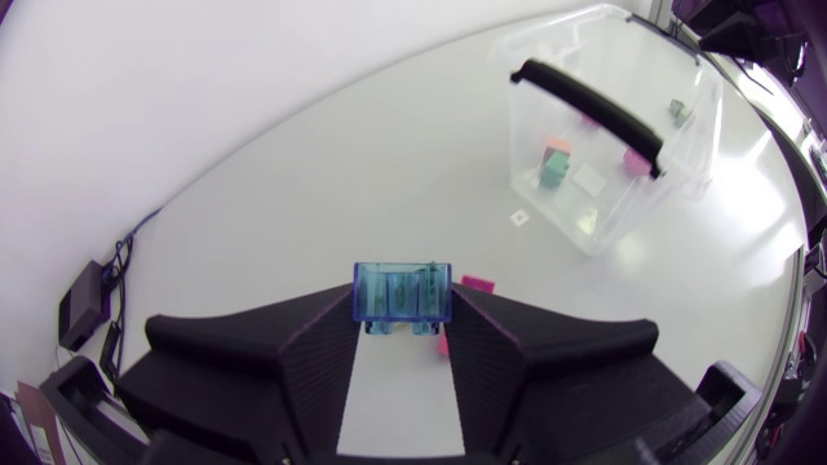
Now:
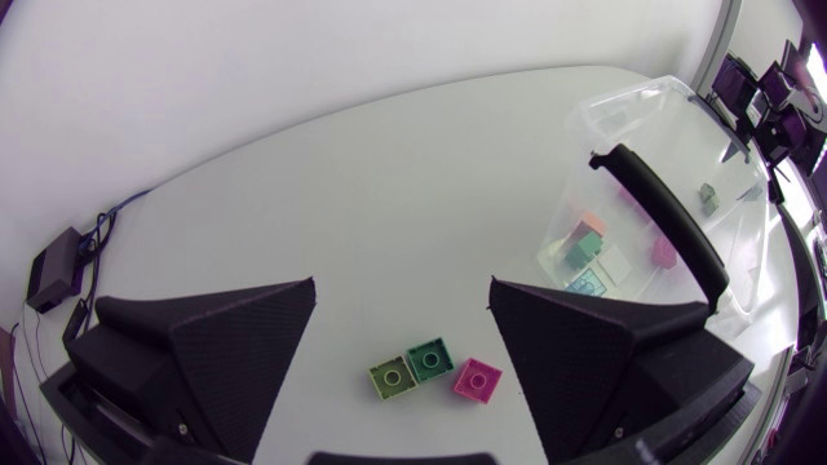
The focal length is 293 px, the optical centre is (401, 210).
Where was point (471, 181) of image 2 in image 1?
[441, 134]
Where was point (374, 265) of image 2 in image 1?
[369, 219]
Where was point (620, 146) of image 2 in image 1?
[530, 60]
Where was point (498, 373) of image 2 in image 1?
[491, 286]
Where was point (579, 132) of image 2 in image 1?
[501, 60]
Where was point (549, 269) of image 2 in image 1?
[525, 193]
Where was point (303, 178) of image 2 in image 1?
[295, 164]
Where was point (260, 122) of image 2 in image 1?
[248, 126]
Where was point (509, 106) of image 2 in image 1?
[468, 65]
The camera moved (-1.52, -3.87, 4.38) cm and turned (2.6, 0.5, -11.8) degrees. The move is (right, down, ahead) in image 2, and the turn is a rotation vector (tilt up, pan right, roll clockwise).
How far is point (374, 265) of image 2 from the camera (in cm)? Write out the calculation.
Match in image 1: (369, 219)
Lens distortion: small
Corrected for the turn = (369, 219) rotated by (-2.6, -0.5, 11.8) degrees = (364, 225)
Parallax in y = 225 - 265 = -40 px
Pixels from centre = 225 - 210 = 15 px
Depth = (focal length * move down - pixels from centre * move ahead) / parallax = (293 * (-3.87) - 15 * 4.38) / (-40) = (-1133.91 - 65.7) / (-40) = -1199.61 / (-40) = 30.0 cm
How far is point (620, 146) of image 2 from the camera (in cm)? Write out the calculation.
Match in image 1: (530, 60)
Lens distortion: too large to triangulate
Depth: about 12.6 cm
